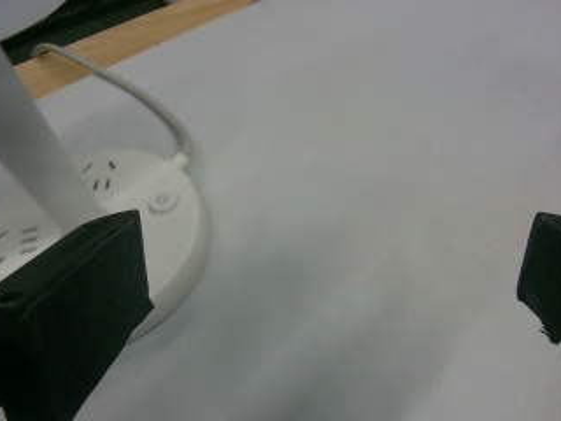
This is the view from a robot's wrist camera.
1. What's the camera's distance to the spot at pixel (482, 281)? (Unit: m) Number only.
0.207
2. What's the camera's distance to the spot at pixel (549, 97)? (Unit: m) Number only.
0.303
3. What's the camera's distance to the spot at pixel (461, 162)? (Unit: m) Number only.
0.262
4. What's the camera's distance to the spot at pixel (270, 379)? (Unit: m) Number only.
0.180
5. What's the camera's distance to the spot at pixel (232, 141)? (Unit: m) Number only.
0.277
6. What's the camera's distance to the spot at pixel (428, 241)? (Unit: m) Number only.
0.224
